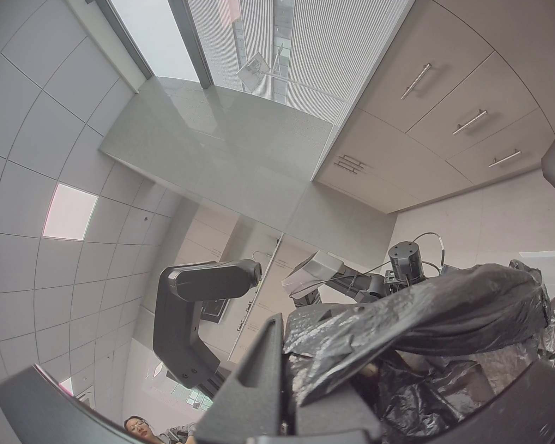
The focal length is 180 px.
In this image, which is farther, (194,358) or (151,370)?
(151,370)

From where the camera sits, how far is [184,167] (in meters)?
1.294

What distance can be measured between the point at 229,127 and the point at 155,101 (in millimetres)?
897

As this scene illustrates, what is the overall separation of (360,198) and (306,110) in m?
0.833

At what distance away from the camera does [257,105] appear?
135.5 cm

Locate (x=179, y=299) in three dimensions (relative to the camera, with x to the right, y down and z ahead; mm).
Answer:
(-127, 100, 209)

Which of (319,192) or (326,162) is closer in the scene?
(326,162)

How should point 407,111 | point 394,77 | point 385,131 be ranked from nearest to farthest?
point 394,77 → point 407,111 → point 385,131

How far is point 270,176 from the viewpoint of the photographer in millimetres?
1302

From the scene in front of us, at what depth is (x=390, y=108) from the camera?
19.96 inches

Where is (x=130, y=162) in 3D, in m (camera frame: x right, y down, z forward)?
(-1.269, -0.511, 1.281)

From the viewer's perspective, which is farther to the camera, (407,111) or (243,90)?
(243,90)

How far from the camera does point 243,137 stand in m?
1.325

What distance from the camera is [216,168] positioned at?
4.259 ft

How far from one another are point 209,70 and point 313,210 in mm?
1538

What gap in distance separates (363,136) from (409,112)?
237 mm

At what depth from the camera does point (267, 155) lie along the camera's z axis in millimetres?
1315

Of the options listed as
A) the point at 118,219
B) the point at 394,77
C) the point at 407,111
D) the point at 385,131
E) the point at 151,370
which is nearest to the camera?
the point at 394,77

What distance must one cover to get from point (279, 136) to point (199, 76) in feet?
3.213

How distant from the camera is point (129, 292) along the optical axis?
2.340 metres

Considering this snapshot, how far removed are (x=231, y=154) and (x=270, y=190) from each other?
0.415 m

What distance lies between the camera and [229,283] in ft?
0.614

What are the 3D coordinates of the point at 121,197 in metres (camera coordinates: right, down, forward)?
(-1.890, -0.290, 1.793)
